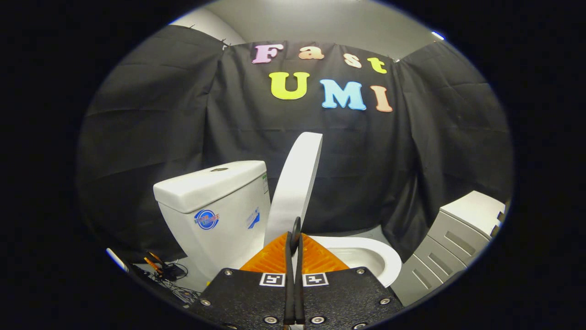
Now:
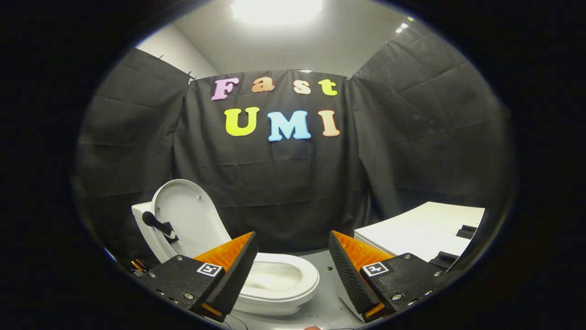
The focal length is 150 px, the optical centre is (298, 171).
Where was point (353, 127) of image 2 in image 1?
[403, 107]
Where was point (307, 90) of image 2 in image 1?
[358, 65]
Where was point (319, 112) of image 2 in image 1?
[372, 87]
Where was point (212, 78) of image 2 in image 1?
[250, 44]
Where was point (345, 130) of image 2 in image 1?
[396, 109]
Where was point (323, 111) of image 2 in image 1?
[375, 86]
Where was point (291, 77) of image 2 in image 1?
[340, 50]
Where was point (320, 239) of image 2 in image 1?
[363, 220]
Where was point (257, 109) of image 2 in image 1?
[307, 74]
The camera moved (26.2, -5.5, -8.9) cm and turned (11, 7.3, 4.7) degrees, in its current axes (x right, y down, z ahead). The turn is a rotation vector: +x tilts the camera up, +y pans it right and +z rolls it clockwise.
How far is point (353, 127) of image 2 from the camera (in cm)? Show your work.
Same point in image 1: (403, 107)
Lens distortion: too large to triangulate
Depth by eye ≈ 135.9 cm
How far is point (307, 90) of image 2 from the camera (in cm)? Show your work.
Same point in image 1: (358, 65)
Lens distortion: too large to triangulate
Depth by eye ≈ 140.9 cm
